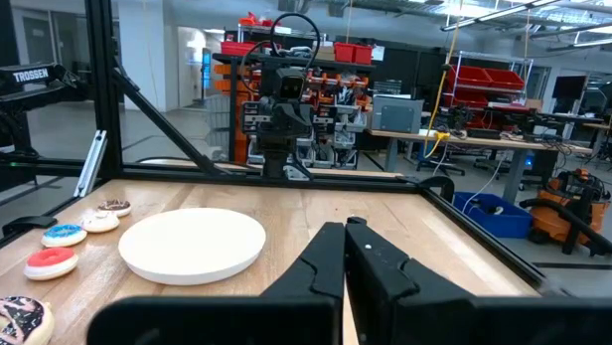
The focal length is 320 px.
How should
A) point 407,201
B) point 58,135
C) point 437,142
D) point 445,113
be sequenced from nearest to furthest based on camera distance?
point 407,201 < point 437,142 < point 445,113 < point 58,135

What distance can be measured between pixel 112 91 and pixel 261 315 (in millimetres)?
754

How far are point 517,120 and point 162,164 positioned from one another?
132.08 inches

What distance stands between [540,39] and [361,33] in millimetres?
2509

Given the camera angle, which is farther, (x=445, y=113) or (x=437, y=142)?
(x=445, y=113)

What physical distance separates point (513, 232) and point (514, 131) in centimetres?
97.6

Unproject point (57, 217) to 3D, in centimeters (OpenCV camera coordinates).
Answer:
(-39.6, 7.1, 51.4)

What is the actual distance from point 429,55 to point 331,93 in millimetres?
2053

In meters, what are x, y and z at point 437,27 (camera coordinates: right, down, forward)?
(1.827, -2.010, 4.412)

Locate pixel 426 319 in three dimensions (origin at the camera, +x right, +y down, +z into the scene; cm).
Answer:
(1.7, 2.0, 4.4)

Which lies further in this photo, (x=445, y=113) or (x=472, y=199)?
(x=445, y=113)

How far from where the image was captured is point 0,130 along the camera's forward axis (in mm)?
675

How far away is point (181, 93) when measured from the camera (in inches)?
177.68

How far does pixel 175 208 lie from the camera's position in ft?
1.913

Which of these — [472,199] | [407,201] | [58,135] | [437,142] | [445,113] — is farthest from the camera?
[58,135]

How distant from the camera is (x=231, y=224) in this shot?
1.652ft

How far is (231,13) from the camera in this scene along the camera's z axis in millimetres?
4369

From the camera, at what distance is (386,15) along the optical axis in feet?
14.355

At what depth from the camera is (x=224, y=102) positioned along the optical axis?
2433mm

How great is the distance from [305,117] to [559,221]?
7.898 ft

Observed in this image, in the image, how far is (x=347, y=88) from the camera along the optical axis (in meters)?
2.161

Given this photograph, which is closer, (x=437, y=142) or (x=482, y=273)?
(x=482, y=273)

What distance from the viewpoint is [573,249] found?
221.2cm
